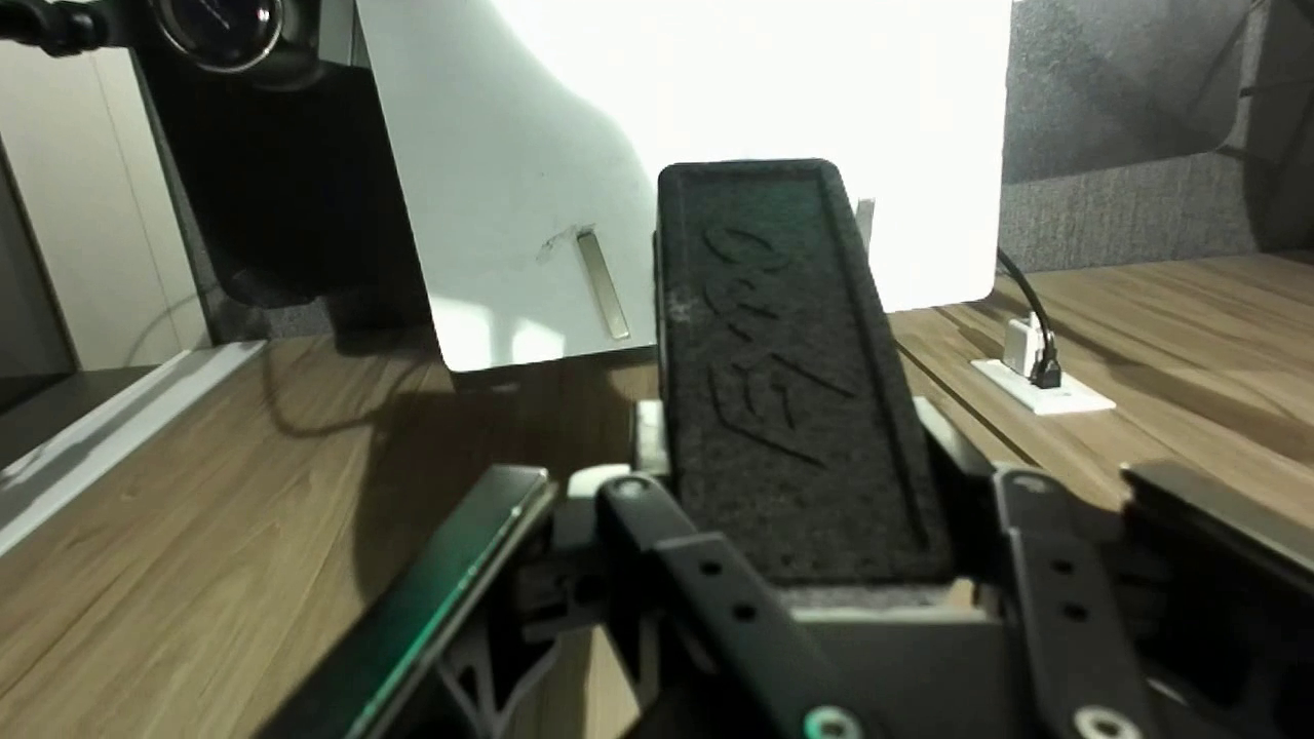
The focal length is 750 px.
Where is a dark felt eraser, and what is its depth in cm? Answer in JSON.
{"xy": [775, 350], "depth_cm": 15.5}
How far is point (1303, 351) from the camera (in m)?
0.84
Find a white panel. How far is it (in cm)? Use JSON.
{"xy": [616, 93], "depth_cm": 36.8}
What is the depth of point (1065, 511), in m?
0.12
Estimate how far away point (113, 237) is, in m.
1.12
